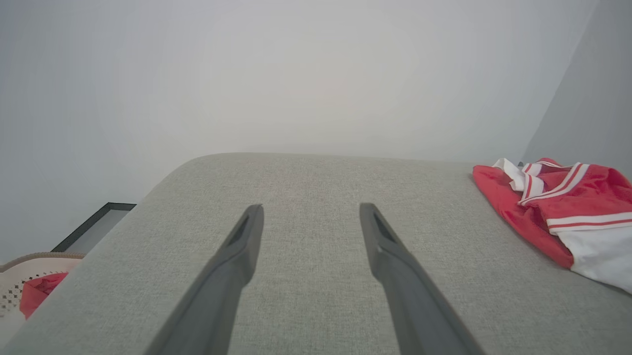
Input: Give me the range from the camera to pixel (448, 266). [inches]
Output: ~9.9 in.
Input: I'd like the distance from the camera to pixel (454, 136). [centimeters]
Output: ~68.7 cm.
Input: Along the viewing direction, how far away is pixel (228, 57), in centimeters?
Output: ~58.8 cm.
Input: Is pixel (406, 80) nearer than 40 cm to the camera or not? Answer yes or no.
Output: No.
